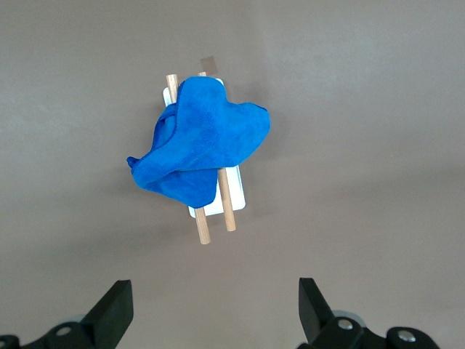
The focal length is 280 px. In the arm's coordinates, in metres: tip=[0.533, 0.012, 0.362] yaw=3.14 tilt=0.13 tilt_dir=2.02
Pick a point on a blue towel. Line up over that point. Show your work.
Blue towel: pixel (205, 134)
Where the gripper would land: (217, 187)
Gap right in the image: about -0.011 m
Gap up in the image: about 0.078 m
Image right, in the arm's axes = (cos(yaw), sin(yaw)) = (cos(3.14), sin(3.14)) = (-1.000, 0.002)
Image up, in the arm's axes = (-sin(yaw), cos(yaw)) = (-0.002, -1.000)
Move = gap right * image right + gap up * image up = -0.011 * (-1.000, 0.002) + 0.078 * (-0.002, -1.000) = (0.011, -0.078) m
Goal = tip + move = (0.533, 0.012) + (0.011, -0.078) = (0.544, -0.066) m
Distance to move = sqrt(0.011^2 + (-0.078)^2) = 0.079 m
Lined up before moving (within 0.02 m)? 0.079 >= 0.02, so no
